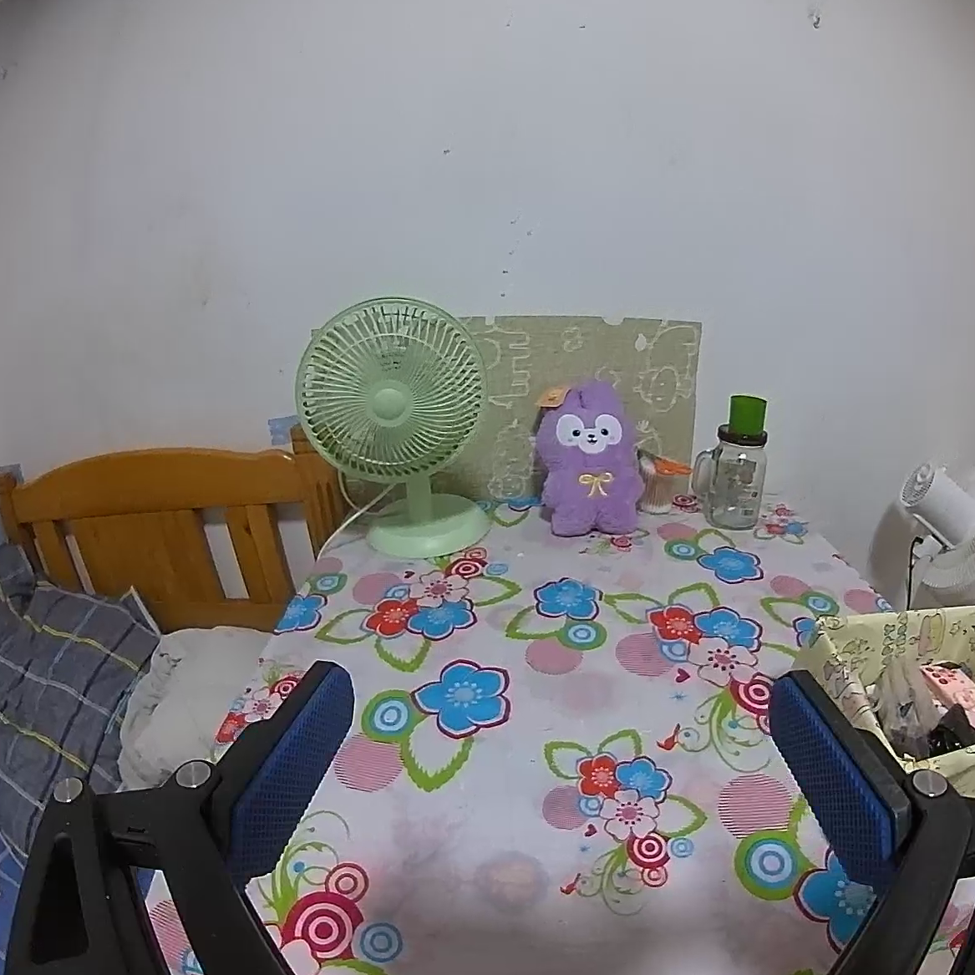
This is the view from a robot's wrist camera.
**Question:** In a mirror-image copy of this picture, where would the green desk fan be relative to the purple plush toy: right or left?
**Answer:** Right

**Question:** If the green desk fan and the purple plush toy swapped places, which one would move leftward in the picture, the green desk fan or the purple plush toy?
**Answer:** The purple plush toy

